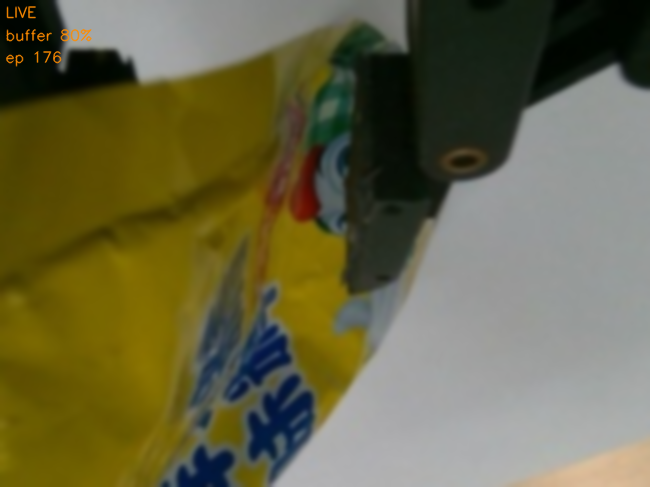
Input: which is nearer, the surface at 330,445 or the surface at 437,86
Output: The surface at 437,86.
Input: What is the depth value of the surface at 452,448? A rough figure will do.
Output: 272 mm.
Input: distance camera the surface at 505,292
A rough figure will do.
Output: 226 mm.
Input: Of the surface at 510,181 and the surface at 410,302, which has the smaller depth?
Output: The surface at 510,181.
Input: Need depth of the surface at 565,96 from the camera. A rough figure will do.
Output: 186 mm.
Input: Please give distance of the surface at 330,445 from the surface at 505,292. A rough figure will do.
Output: 130 mm.
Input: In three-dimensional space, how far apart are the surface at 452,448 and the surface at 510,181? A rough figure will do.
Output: 143 mm.
